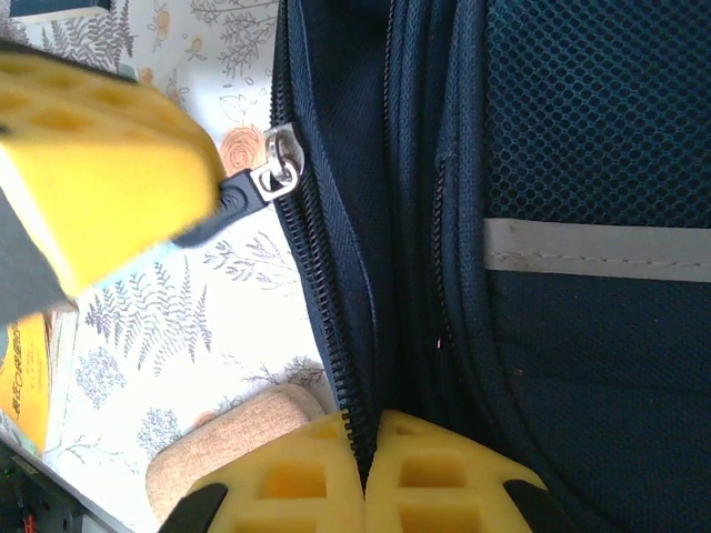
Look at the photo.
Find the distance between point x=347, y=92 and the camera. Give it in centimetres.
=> 10.0 cm
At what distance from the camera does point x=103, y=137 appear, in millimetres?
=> 85 mm
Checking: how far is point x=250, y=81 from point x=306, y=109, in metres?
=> 0.206 m
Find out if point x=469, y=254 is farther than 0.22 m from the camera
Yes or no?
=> No
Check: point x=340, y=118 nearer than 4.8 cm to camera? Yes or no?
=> No
